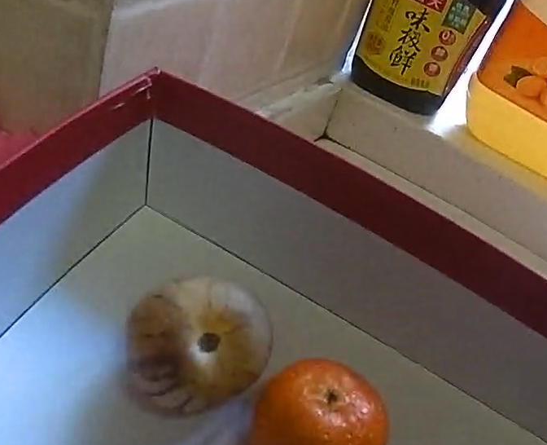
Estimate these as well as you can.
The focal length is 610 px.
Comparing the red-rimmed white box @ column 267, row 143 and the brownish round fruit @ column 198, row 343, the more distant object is the red-rimmed white box.
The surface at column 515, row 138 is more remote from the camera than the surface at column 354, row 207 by 20.9 centimeters.
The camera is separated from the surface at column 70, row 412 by 18.3 centimeters.
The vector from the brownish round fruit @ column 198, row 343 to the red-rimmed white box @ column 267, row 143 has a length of 7.3 centimeters.
